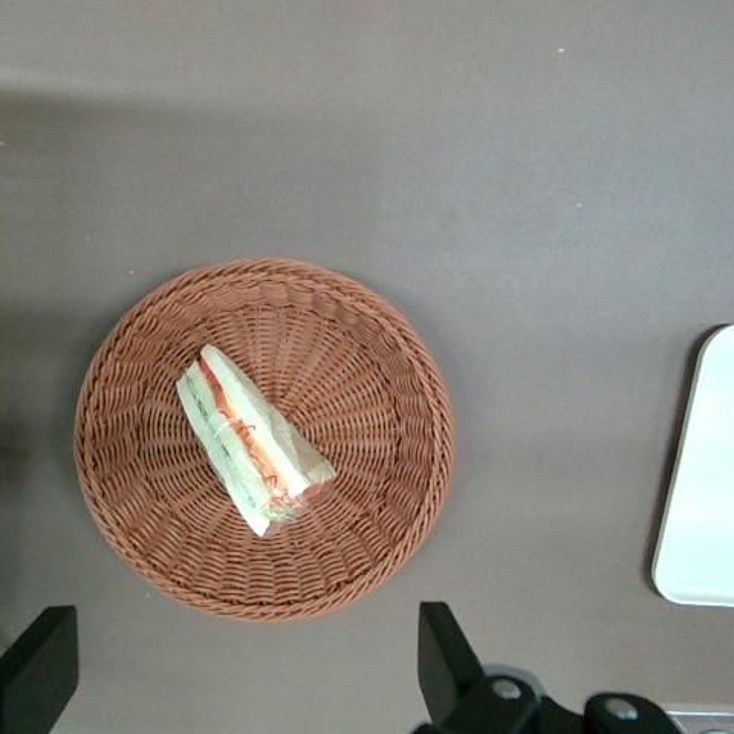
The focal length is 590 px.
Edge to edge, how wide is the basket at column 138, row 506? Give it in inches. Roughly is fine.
Something like 11 inches.
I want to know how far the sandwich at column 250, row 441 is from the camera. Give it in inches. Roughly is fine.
It's 16 inches away.
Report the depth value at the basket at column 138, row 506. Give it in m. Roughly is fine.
I'd estimate 0.49 meters.
